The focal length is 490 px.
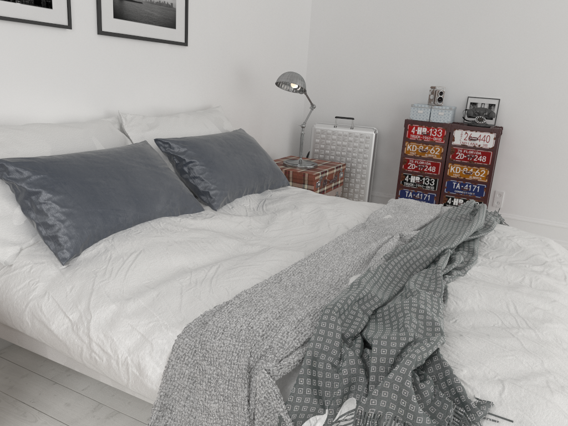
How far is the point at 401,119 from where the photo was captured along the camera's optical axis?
4.44 metres

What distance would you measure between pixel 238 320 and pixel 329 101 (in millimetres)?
3677

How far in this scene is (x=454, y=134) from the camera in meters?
4.00

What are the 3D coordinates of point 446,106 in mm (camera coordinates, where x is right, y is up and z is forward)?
(1347, 879, 4069)

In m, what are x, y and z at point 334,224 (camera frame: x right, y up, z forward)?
(0.24, -0.05, 2.37)

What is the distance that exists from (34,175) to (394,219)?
62.7 inches

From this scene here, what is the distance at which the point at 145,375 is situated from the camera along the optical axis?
1.39m

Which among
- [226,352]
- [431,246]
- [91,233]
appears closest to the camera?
[226,352]

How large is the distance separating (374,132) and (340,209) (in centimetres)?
197

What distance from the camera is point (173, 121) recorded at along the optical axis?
107 inches

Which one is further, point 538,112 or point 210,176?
point 538,112

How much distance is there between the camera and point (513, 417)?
1.11 meters

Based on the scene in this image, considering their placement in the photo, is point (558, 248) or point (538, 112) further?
point (538, 112)

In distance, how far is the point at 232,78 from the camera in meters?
3.64

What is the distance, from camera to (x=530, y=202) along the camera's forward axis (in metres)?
4.11

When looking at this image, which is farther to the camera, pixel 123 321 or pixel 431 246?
pixel 431 246

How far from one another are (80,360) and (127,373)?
19 centimetres

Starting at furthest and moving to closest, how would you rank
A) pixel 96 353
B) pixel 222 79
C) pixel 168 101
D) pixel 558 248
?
pixel 222 79 → pixel 168 101 → pixel 558 248 → pixel 96 353

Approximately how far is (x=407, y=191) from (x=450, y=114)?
73 cm

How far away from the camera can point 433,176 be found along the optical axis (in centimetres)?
415

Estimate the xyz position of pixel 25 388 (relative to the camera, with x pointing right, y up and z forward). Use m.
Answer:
(-0.99, -0.67, 1.89)

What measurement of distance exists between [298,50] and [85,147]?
9.37ft

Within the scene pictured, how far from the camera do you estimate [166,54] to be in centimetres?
296
